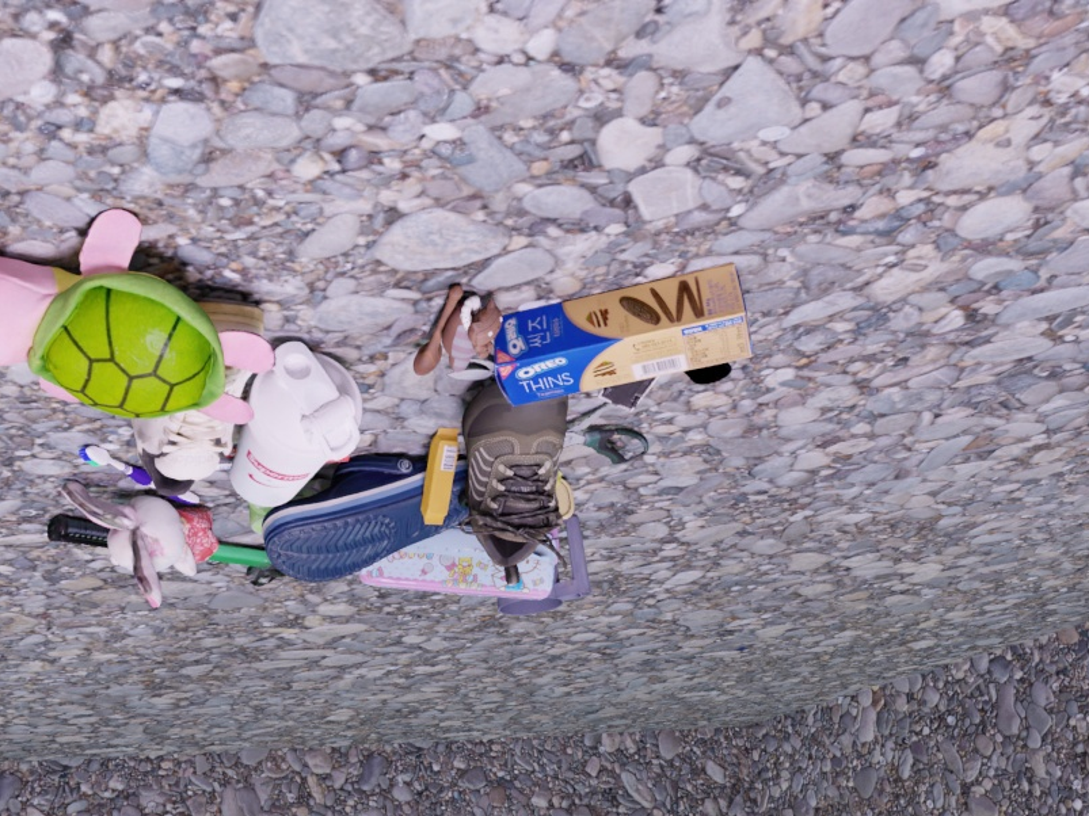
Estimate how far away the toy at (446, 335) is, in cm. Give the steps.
Opposite edges: (461, 284), (416, 374)
Physical span: about 8.1 cm
Span in the image = sqrt((461 - 416)^2 + (374 - 284)^2) = 101 px
Focal length: about 1240 px
Depth = focal length * physical span / span in the image = 1240 * 8.1 / 101 = 99.4 cm
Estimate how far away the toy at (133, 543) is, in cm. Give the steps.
Opposite edges: (64, 484), (161, 602)
Physical span: about 16.0 cm
Span in the image = sqrt((161 - 64)^2 + (602 - 484)^2) = 153 px
Depth = focal length * physical span / span in the image = 1240 * 16.0 / 153 = 129.7 cm
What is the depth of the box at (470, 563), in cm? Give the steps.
Opposite edges: (360, 572), (552, 590)
Physical span: about 21.2 cm
Span in the image = sqrt((552 - 360)^2 + (590 - 572)^2) = 193 px
Depth = focal length * physical span / span in the image = 1240 * 21.2 / 193 = 136.2 cm
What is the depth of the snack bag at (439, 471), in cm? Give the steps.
Opposite edges: (447, 428), (430, 525)
Physical span: about 10.0 cm
Span in the image = sqrt((447 - 430)^2 + (525 - 428)^2) = 98 px
Depth = focal length * physical span / span in the image = 1240 * 10.0 / 98 = 126.5 cm
